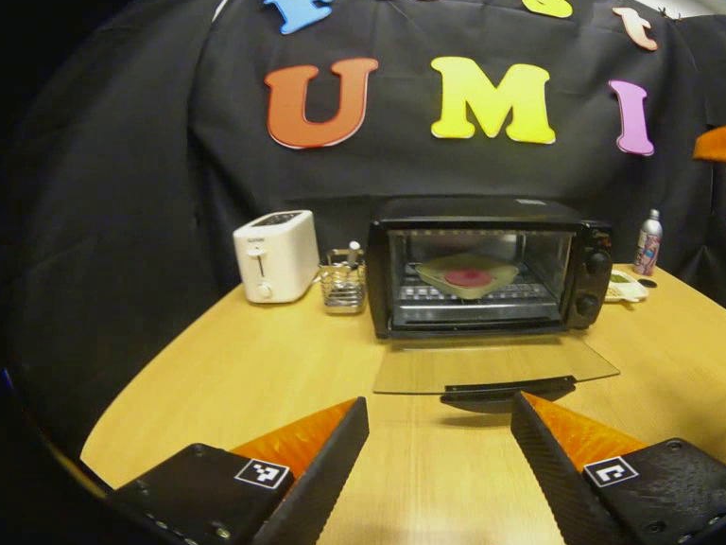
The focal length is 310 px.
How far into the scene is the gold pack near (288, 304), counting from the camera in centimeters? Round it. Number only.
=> No gold pack in this image
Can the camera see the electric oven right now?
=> Yes
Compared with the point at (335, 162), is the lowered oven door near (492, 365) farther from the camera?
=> No
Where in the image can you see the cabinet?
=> Cabinet not found
